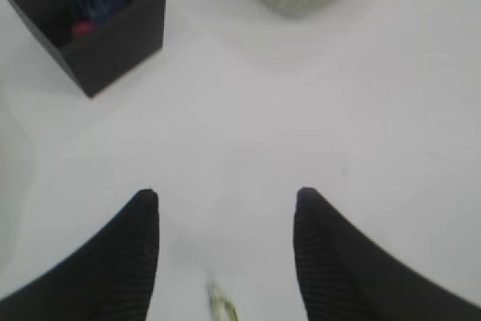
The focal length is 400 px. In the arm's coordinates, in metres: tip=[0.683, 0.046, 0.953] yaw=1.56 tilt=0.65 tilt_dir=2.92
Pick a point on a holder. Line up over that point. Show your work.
Holder: pixel (82, 6)
Spot straight below the gripper: (184, 219)
Gap right in the picture ≈ -0.080 m
Gap up in the picture ≈ 0.141 m
Picture right, in the arm's axes = (cos(yaw), sin(yaw)) = (cos(1.56), sin(1.56)) = (0.011, 1.000)
Picture up, in the arm's axes = (-sin(yaw), cos(yaw)) = (-1.000, 0.011)
Move = gap right × picture right + gap up × picture up = -0.080 × (0.011, 1.000) + 0.141 × (-1.000, 0.011) = (-0.142, -0.078) m
New position = tip + move = (0.683, 0.046) + (-0.142, -0.078) = (0.541, -0.032) m
Length of the move = √((-0.142)² + (-0.078)²) = 0.162 m
Lined up before moving (within 0.02 m)? 0.162 ≥ 0.02, so no
